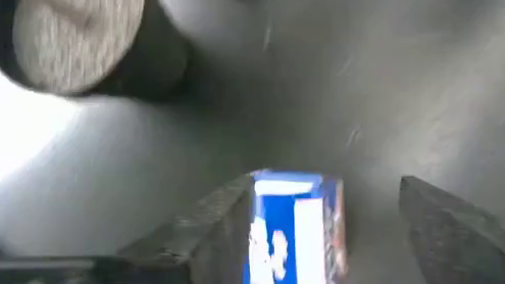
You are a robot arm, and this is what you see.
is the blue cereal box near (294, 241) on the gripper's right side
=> No
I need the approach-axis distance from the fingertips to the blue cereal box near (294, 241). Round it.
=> Approximately 3 cm
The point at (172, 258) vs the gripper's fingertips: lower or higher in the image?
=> Lower
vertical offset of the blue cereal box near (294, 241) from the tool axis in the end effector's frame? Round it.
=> Down: 4 cm
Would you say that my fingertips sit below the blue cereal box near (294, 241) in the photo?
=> No
